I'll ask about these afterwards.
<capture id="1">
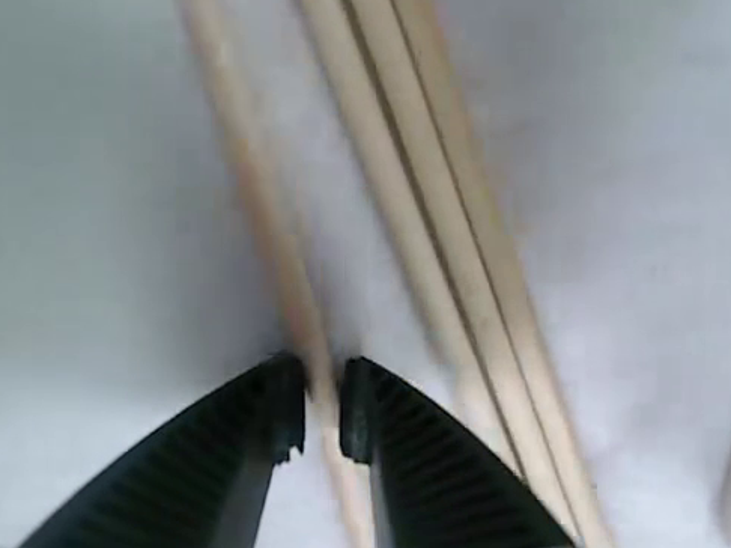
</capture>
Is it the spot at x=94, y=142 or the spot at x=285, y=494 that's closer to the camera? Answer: The spot at x=94, y=142.
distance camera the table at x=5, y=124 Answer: 11.1 cm.
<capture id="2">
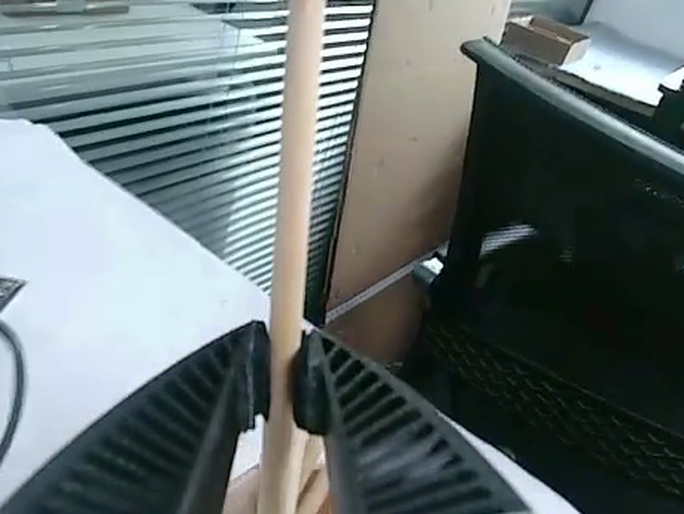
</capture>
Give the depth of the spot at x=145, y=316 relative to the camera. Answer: 47.1 cm.
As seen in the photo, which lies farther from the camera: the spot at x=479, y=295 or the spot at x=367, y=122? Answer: The spot at x=367, y=122.
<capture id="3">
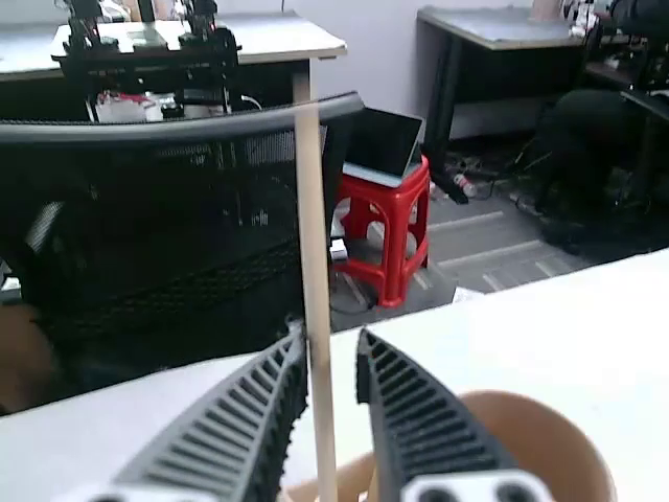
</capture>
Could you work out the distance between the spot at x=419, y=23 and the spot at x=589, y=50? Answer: 66.9 cm.
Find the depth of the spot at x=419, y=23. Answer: 199.4 cm.
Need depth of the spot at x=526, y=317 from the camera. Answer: 48.7 cm.
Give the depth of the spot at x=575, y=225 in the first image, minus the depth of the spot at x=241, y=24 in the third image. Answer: -152.3 cm.
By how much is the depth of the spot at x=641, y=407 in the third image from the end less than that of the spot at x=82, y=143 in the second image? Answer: 67.2 cm.
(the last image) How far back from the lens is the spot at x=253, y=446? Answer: 8.6 cm.
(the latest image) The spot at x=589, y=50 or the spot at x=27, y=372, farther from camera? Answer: The spot at x=589, y=50.
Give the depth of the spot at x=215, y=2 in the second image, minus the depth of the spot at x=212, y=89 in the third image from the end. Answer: 76.5 cm.
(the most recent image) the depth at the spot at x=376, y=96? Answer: 209.5 cm.
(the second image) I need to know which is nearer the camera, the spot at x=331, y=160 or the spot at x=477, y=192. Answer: The spot at x=477, y=192.
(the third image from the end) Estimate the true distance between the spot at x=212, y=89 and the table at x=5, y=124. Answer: 3.5 cm.
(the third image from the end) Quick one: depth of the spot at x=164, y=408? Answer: 13.1 cm.
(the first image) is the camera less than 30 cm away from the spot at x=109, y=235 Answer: Yes.
